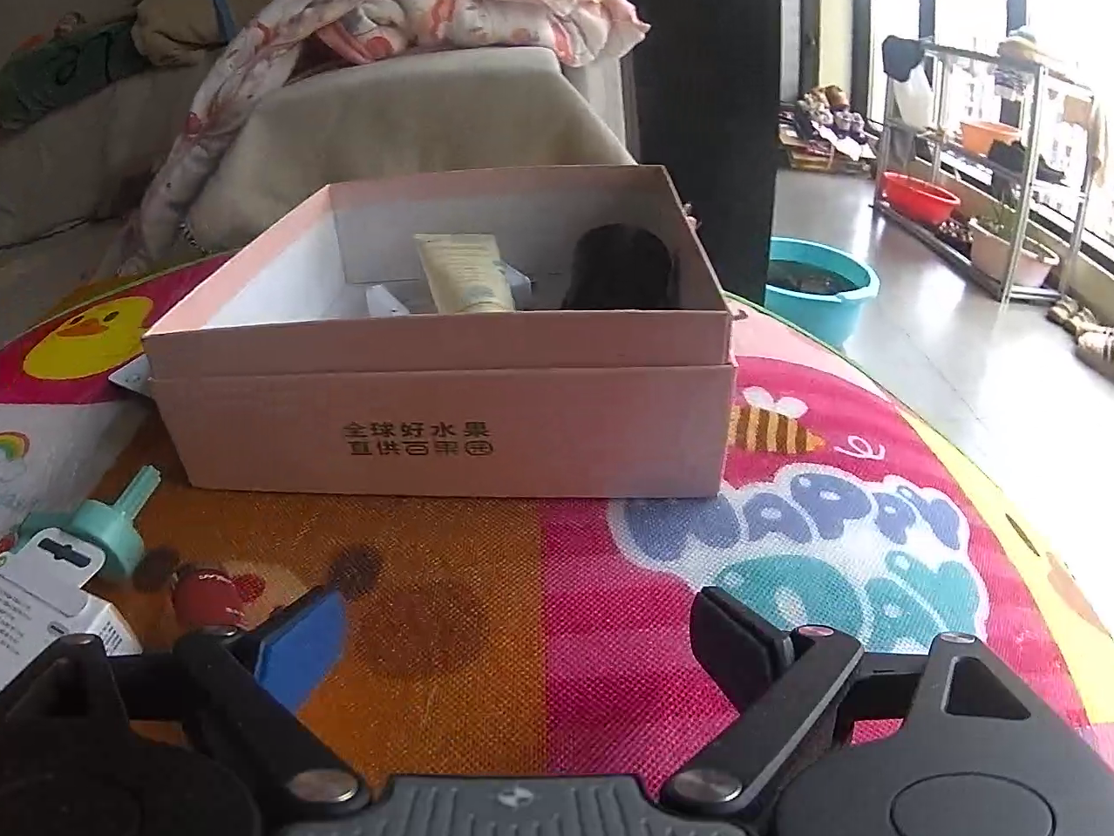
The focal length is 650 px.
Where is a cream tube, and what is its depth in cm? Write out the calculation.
Position in the image: (460, 263)
Edges: (429, 282), (498, 262)
Size in the image = sqrt((498 - 429)**2 + (282 - 262)**2) = 72 px
Actual size ~ 3.6 cm
Depth = focal length * actual size / size in the image = 650 * 3.6 / 72 = 32.5 cm
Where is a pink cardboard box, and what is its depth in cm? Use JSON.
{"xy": [276, 382], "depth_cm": 19.9}
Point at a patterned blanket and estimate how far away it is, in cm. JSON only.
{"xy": [518, 637], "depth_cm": 17.3}
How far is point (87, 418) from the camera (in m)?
0.291
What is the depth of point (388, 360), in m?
0.192
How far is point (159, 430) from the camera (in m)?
0.273
